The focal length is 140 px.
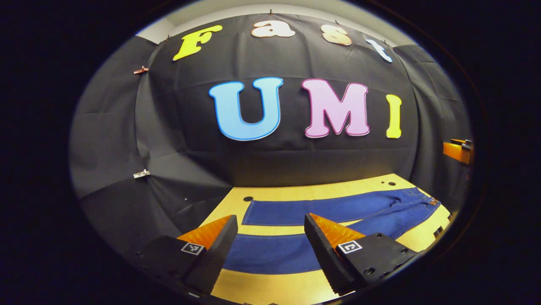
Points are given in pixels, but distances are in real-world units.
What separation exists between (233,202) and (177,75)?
2.731 ft

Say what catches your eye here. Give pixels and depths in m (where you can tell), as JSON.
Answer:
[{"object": "jeans", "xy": [338, 209], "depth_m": 0.508}, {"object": "table", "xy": [271, 288]}]

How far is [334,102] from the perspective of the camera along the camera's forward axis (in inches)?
19.79

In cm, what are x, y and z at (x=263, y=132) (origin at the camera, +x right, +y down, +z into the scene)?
(-2.7, -10.9, 57.5)

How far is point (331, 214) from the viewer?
490 millimetres

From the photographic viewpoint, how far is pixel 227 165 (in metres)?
0.684

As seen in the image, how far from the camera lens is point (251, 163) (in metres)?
0.662

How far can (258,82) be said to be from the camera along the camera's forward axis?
0.495 meters

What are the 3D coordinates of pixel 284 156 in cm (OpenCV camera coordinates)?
(6.7, 0.8, 62.3)

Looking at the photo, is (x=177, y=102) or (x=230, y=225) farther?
(x=177, y=102)

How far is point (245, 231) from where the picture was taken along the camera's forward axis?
44.0cm

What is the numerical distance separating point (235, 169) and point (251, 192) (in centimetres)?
18.2

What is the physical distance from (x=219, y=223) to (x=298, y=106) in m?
0.543

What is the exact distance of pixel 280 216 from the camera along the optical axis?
20.45 inches

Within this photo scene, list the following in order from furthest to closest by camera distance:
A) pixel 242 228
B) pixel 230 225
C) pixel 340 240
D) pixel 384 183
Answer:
pixel 384 183 > pixel 242 228 > pixel 230 225 > pixel 340 240

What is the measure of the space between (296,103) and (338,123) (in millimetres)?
211

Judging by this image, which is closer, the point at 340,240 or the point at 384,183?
the point at 340,240

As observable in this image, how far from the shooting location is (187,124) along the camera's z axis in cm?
57.4
